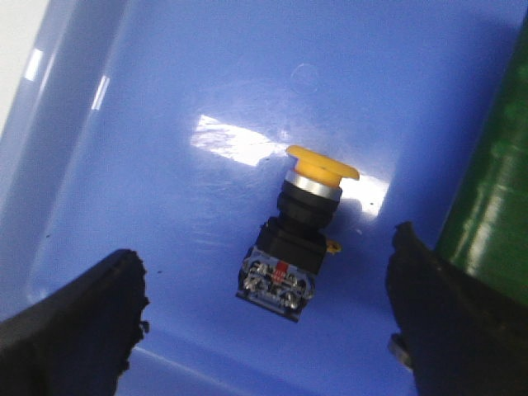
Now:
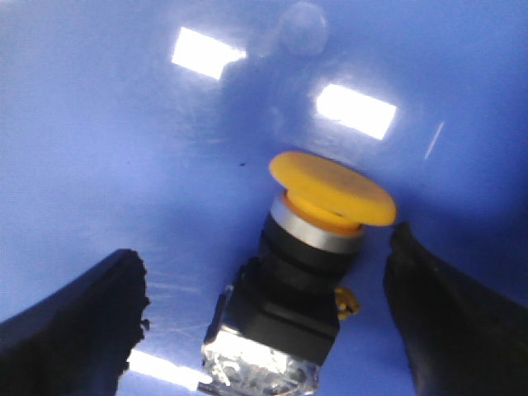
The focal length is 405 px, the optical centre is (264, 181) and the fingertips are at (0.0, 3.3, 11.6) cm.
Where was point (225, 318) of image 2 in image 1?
[255, 246]
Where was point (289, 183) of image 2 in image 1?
[297, 155]
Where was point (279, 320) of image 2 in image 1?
[288, 242]
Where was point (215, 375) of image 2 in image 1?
[247, 286]
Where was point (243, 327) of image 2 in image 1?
[267, 248]
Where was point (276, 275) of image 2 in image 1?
[288, 214]
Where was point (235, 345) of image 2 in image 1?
[262, 260]
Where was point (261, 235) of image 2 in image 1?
[279, 196]
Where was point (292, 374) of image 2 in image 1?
[298, 283]
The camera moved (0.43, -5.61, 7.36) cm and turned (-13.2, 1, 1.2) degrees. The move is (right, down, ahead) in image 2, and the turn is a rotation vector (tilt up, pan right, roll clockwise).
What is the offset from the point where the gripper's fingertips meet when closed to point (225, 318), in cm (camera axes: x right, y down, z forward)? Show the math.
Same point in image 1: (255, 246)
Lens distortion: small
Without the rotation = (255, 246) rotated by (13.2, -1, -1.2) degrees = (248, 152)
Parallax in y = 152 - 318 = -166 px
Pixels from centre = 152 - 181 = -29 px
Depth = (focal length × move down - pixels from centre × move ahead) / parallax = (405 × (-5.61) - (-29) × 7.36) / (-166) = (-2272.05 - (-213.44)) / (-166) = -2058.61 / (-166) = 12.4 cm
Right of the camera = (x - centre x) × depth / focal length = (225 - 264) × 12.4 / 405 = -1.2 cm
Down from the camera = (y - centre y) × depth / focal length = (318 - 181) × 12.4 / 405 = 4.2 cm
From the fingertips = (right, down, depth) - fingertips = (-1.2, 4.2, 12.4) - (0.0, 3.3, 11.6) = (-1.2, 0.9, 0.8) cm
Between the fingers? maybe
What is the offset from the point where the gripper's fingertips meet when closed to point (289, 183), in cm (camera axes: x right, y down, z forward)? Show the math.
Same point in image 1: (297, 155)
Lens distortion: small
Without the rotation = (297, 155) rotated by (13.2, -1, -1.2) degrees = (290, 58)
Parallax in y = 58 - 183 = -125 px
Pixels from centre = 58 - 181 = -123 px
Depth = (focal length × move down - pixels from centre × move ahead) / parallax = (405 × (-5.61) - (-123) × 7.36) / (-125) = (-2272.05 - (-905.28)) / (-125) = -1366.77 / (-125) = 10.9 cm
Right of the camera = (x - centre x) × depth / focal length = (289 - 264) × 10.9 / 405 = 0.7 cm
Down from the camera = (y - centre y) × depth / focal length = (183 - 181) × 10.9 / 405 = 0.1 cm
From the fingertips = (right, down, depth) - fingertips = (0.7, 0.1, 10.9) - (0.0, 3.3, 11.6) = (0.7, -3.2, -0.7) cm
Between the fingers? no
